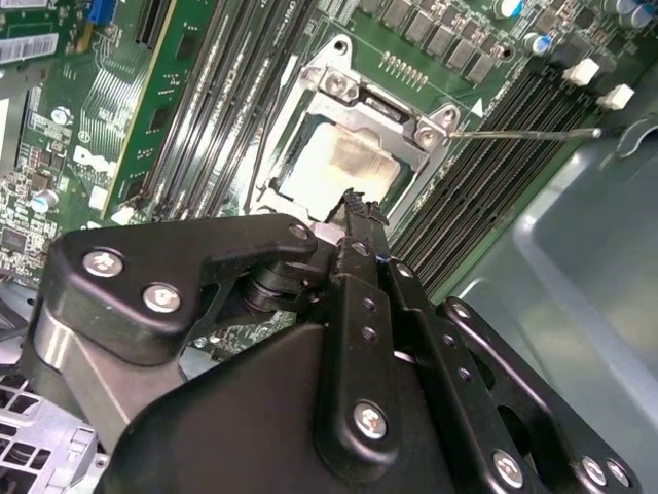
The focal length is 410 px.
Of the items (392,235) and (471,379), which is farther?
(392,235)

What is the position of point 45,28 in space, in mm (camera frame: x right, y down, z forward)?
(-89, -68, 127)

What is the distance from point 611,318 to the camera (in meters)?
0.146

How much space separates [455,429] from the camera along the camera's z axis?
7.1 centimetres

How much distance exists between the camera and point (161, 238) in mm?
83

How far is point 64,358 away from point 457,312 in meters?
0.095

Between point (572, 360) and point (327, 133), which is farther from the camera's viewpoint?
point (327, 133)

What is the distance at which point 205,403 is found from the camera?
0.060m

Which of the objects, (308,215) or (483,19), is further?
(308,215)

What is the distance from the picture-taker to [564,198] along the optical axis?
0.629 ft

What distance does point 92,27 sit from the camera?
0.153m

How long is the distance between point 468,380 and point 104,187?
0.604ft

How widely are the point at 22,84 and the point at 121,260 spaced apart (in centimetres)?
10.8

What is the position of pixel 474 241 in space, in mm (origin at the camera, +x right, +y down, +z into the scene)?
(77, -2, 213)

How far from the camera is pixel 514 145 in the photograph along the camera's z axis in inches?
7.34

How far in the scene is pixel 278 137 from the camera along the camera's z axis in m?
0.182

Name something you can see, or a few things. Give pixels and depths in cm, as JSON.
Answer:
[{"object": "thin lever", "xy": [524, 133], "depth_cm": 18.0}]

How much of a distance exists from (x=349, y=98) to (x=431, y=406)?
0.133 meters
